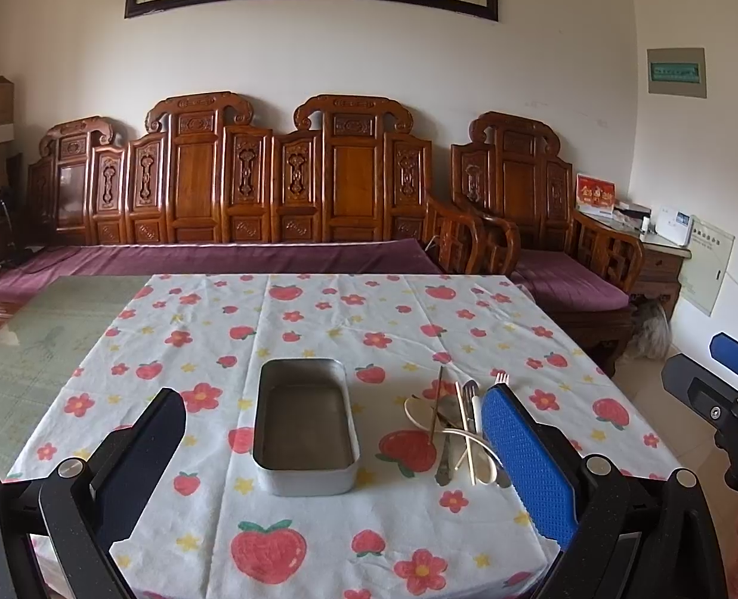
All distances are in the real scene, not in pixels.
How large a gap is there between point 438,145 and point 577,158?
2.767 ft

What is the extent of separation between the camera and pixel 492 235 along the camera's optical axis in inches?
49.61

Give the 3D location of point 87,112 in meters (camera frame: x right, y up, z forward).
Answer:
(-1.378, 0.932, 1.247)

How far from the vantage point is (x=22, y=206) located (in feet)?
4.07

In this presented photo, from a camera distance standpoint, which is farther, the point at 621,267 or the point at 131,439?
the point at 621,267

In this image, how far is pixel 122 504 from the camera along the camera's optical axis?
0.207 feet

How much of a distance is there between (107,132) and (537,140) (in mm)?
2124

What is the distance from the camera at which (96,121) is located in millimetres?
1249

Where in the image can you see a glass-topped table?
(6, 376)

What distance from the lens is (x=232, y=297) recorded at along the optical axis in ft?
2.66

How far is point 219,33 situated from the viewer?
4.033 ft

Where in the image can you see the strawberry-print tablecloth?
[334, 543]

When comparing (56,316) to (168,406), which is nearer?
(168,406)

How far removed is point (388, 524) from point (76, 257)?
1.63m

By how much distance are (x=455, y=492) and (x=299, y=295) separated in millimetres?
581

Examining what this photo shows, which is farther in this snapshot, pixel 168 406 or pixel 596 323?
pixel 596 323

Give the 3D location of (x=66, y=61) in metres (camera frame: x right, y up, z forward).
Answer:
(-1.517, 1.228, 1.081)

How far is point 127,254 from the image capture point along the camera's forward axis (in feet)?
4.24

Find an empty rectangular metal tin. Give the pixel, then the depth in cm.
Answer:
[306,428], 48.7 cm

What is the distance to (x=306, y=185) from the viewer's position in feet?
4.96
